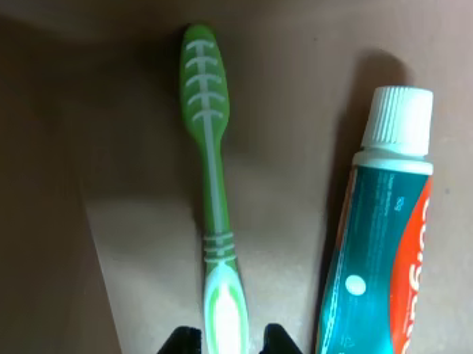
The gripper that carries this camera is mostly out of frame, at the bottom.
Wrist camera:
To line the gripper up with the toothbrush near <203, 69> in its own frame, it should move 0.003 metres left and 0.051 metres up.
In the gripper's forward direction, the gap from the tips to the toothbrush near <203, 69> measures 0.041 metres.
